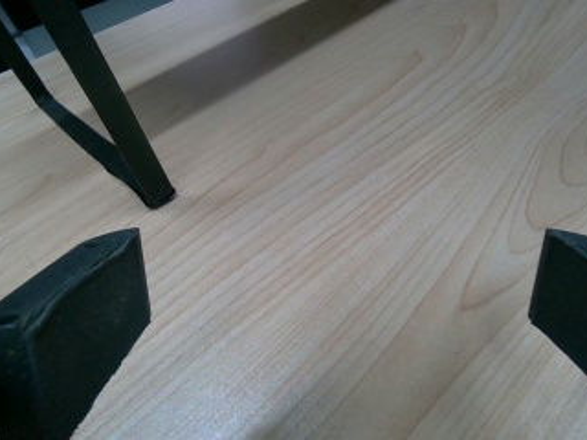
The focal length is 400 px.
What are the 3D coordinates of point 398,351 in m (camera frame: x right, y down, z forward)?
(0.028, 0.035, 0.106)

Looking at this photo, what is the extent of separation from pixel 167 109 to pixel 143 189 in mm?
73

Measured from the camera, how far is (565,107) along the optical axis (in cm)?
16.7

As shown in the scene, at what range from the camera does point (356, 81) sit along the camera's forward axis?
198 millimetres

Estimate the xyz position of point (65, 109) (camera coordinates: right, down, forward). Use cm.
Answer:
(-13.3, -6.5, 23.2)

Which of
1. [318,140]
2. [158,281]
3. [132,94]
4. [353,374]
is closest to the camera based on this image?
[353,374]

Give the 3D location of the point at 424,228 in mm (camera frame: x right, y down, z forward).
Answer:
(44, 3, 133)

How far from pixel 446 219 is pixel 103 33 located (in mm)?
300

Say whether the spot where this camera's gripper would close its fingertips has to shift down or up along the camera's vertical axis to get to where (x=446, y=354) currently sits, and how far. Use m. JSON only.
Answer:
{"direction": "down", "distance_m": 0.028}

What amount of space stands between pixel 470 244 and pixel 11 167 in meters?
0.210

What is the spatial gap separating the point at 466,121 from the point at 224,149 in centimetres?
10.4

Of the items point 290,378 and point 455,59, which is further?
point 455,59

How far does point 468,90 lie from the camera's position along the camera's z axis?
0.598ft

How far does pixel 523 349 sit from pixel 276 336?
6.6 cm

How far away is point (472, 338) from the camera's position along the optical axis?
0.348ft

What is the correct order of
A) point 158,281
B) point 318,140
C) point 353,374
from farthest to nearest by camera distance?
point 318,140, point 158,281, point 353,374

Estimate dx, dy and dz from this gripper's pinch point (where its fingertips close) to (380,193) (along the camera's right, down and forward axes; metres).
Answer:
(0.021, -0.017, 0.032)

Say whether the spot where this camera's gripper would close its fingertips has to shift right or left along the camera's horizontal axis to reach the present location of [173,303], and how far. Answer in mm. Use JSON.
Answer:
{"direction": "left", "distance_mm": 49}

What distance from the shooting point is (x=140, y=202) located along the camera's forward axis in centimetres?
16.2

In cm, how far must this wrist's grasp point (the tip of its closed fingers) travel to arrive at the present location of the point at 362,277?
1.8

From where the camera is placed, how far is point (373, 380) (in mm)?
102

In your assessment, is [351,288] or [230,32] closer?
[351,288]

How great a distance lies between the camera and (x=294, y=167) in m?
0.161

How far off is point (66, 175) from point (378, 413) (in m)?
0.167

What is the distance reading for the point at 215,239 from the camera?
0.467ft

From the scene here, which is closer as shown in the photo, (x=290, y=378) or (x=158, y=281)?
(x=290, y=378)

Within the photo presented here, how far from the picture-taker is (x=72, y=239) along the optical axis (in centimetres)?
15.4
